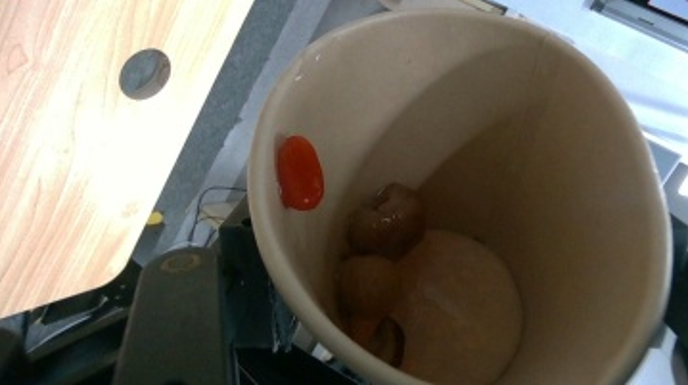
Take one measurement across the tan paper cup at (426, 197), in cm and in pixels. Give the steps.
Real size ≈ 7.1 cm
Endpoints: (250, 199), (662, 196)
Size in the image = √((662 − 250)² + (199 − 196)²) = 412 px
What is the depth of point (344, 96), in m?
0.10
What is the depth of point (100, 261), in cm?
43.6
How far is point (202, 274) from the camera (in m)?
0.06
